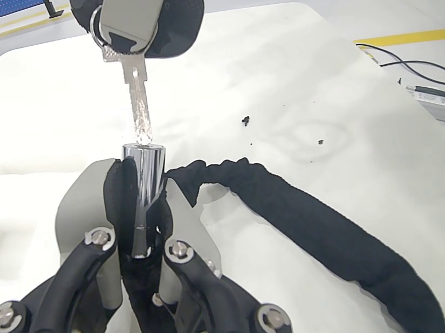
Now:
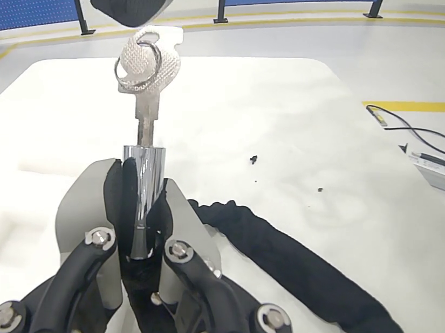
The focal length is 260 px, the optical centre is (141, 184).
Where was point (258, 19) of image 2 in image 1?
out of view
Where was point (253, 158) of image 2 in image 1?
[245, 119]
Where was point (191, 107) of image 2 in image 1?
[172, 75]
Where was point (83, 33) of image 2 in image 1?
[51, 16]
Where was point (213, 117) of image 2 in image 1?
[197, 82]
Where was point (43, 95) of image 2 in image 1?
[15, 89]
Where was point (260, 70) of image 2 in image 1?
[240, 22]
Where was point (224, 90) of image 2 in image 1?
[205, 50]
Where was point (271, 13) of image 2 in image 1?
out of view
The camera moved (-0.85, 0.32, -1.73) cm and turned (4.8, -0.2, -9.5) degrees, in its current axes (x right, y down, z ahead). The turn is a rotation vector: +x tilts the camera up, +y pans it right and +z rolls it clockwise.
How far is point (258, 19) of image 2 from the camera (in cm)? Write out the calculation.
Same point in image 1: out of view, so can't triangulate
Depth ≈ 254.2 cm
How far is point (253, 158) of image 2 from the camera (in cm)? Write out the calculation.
Same point in image 1: (245, 119)
Lens distortion: small
Without the rotation = (245, 119) rotated by (-4.8, 0.2, 9.5) degrees = (252, 159)
Parallax in x = 252 - 253 = -1 px, too small to triangulate
Depth ≈ 30.0 cm
